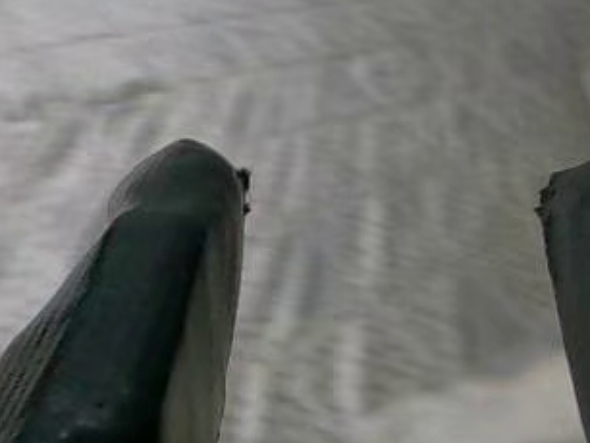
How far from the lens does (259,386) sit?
0.52 m

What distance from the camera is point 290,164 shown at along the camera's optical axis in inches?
27.02

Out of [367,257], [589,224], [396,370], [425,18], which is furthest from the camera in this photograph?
[425,18]

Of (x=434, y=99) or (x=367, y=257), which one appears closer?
(x=367, y=257)

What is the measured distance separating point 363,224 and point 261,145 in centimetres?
12.0

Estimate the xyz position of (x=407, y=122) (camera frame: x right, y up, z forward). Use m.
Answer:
(0.113, 0.098, 0.770)

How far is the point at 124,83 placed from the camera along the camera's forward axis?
72.0 centimetres

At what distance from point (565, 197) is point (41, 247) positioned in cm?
51.8

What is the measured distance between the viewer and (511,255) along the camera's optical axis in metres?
0.66

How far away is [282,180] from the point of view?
2.199 ft

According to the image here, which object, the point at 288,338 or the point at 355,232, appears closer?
the point at 288,338

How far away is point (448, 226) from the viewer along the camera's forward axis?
0.67 meters

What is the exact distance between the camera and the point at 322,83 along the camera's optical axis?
2.577ft

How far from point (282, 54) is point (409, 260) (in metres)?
0.29

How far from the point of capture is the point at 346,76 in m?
0.81

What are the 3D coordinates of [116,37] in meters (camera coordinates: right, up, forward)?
(-0.176, 0.182, 0.771)

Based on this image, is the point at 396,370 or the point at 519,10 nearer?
the point at 396,370

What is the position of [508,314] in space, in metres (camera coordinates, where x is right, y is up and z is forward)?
(0.167, -0.073, 0.614)

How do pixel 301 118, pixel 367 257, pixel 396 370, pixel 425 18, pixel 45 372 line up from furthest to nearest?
pixel 425 18 → pixel 301 118 → pixel 367 257 → pixel 396 370 → pixel 45 372

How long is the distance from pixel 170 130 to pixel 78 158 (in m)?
0.09

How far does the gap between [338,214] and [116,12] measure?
1.119ft

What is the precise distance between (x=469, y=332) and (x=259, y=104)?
29.3 centimetres

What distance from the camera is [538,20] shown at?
992 millimetres
